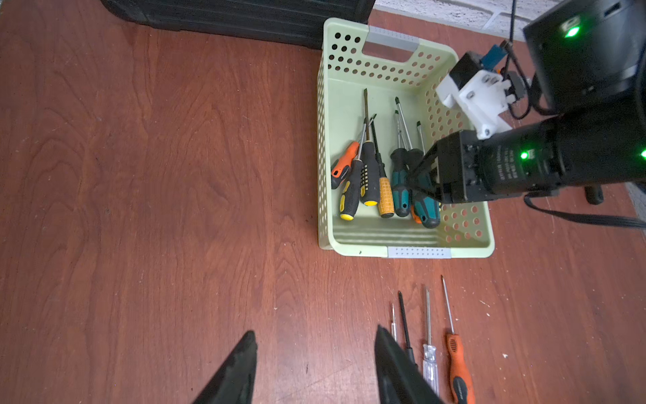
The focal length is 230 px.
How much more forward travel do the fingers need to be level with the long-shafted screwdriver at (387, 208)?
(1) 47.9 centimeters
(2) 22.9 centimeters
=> (2) 22.9 centimeters
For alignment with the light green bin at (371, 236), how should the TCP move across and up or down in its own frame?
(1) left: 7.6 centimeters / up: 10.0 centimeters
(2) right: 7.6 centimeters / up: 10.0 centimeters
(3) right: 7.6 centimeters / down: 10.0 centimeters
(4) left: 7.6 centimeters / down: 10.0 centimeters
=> (3) right: 7.6 centimeters / down: 10.0 centimeters
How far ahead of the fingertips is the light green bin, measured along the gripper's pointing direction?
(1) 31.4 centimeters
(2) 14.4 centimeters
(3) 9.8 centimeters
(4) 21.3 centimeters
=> (4) 21.3 centimeters
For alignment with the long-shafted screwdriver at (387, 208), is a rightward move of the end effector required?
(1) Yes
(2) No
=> (1) Yes
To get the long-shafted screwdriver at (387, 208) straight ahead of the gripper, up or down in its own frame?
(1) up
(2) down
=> (2) down
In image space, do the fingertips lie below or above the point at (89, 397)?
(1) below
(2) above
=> (2) above
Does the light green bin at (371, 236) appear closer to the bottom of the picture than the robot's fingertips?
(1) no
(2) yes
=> (1) no
